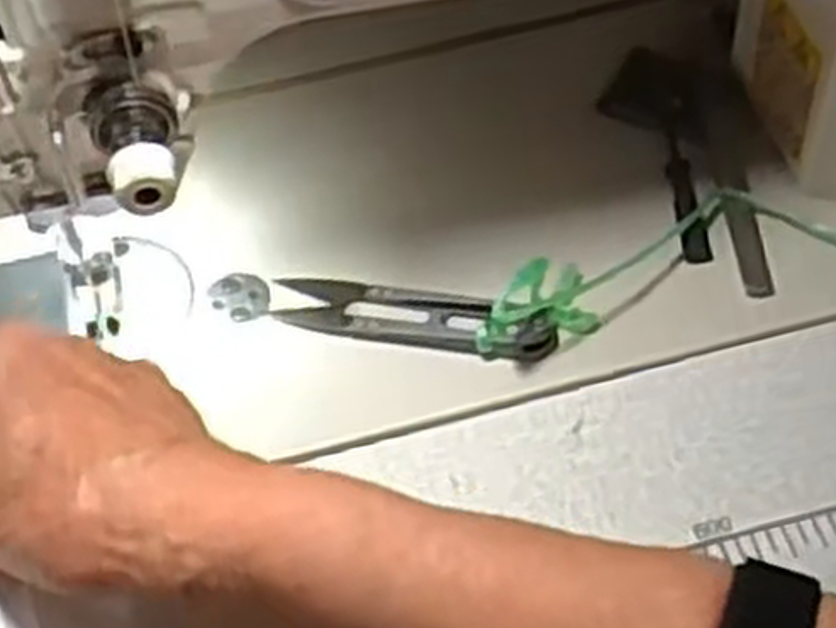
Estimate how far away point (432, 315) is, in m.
0.461
